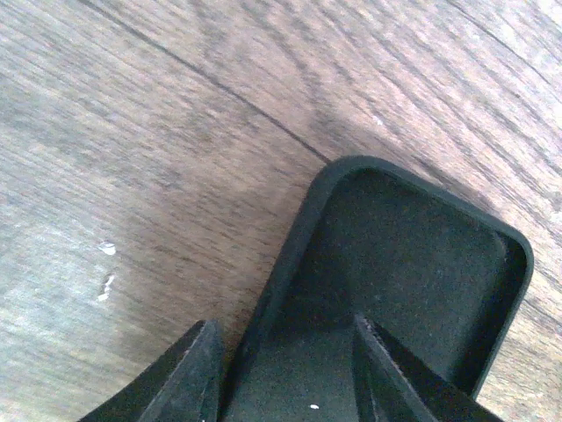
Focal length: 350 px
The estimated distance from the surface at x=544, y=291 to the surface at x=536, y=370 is 3 cm.
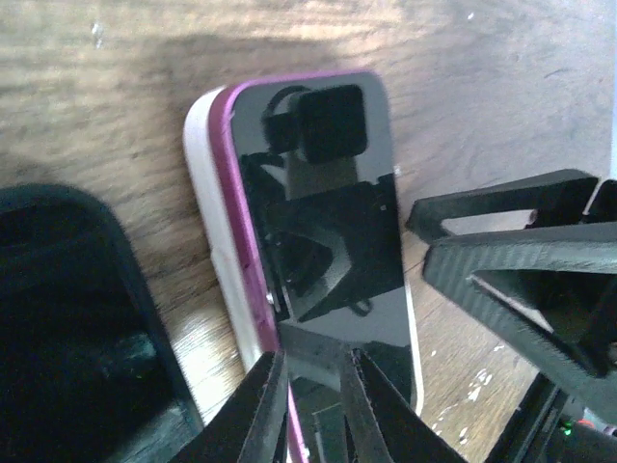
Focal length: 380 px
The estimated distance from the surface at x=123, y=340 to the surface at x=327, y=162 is 7 cm.
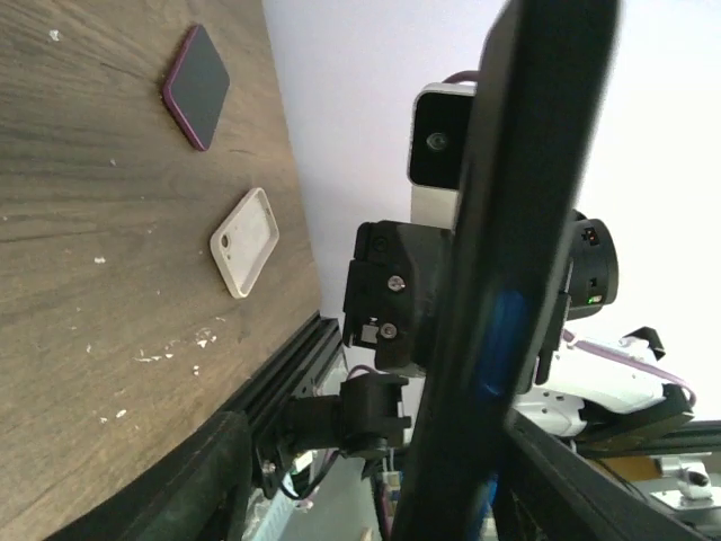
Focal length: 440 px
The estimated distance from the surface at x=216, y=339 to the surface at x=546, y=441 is 40 cm.
